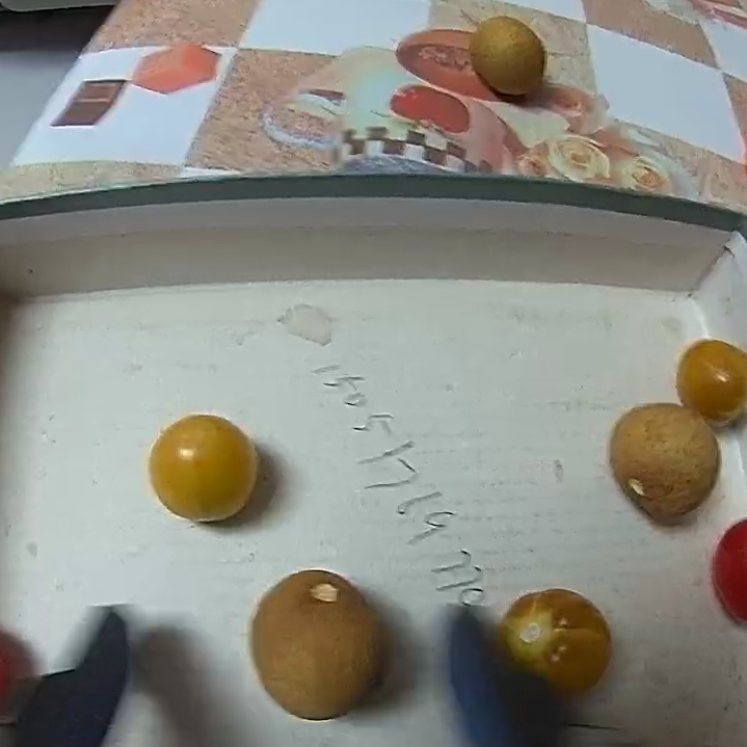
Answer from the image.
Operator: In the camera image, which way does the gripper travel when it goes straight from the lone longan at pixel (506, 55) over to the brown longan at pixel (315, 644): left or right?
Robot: left
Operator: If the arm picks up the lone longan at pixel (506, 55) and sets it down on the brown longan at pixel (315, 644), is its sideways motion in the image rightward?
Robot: no
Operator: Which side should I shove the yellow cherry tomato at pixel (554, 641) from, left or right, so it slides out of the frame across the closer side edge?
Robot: left
